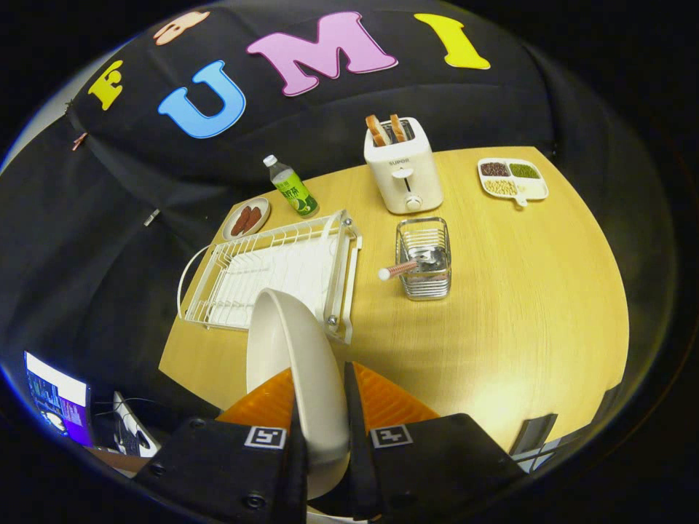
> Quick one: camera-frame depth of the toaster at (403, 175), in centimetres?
37.6 cm
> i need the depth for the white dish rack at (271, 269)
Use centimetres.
53.7 cm
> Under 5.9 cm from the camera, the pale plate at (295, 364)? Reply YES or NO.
NO
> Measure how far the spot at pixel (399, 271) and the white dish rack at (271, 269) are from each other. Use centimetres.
34.5 cm
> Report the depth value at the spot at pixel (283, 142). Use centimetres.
66.4 cm
